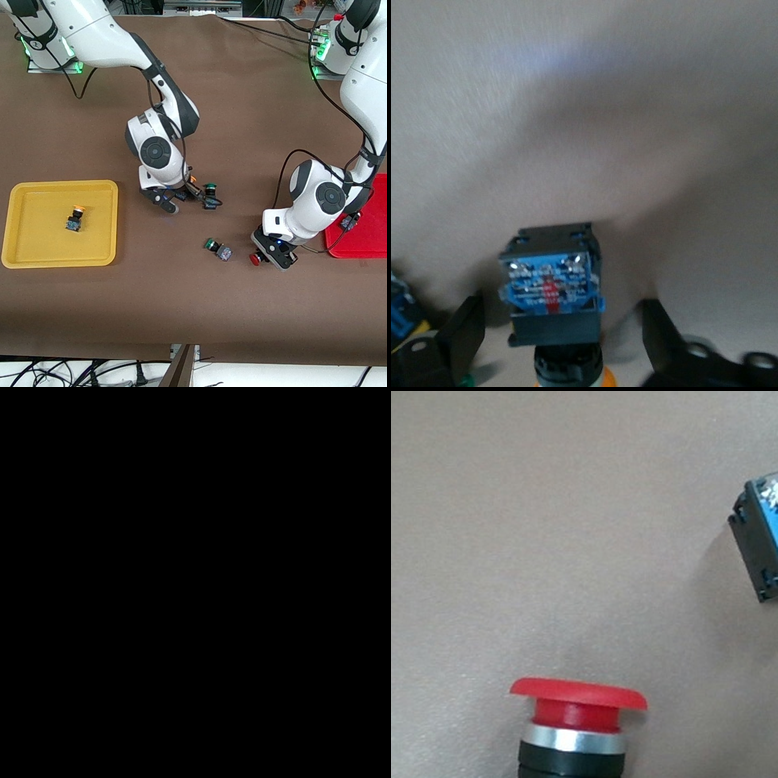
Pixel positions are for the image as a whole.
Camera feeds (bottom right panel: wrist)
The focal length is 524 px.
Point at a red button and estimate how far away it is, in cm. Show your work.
Position in the image: (576, 695)
Edges: (574, 728), (580, 682)
Span in pixels = √((580 − 574)² + (728 − 682)²) = 46 px
Physical span ≈ 1.2 cm
Depth = focal length × physical span ÷ span in pixels = 524 × 1.2 ÷ 46 = 13.7 cm
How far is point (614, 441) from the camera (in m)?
0.189
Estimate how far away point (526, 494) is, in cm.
18.4
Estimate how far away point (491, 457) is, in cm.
18.7
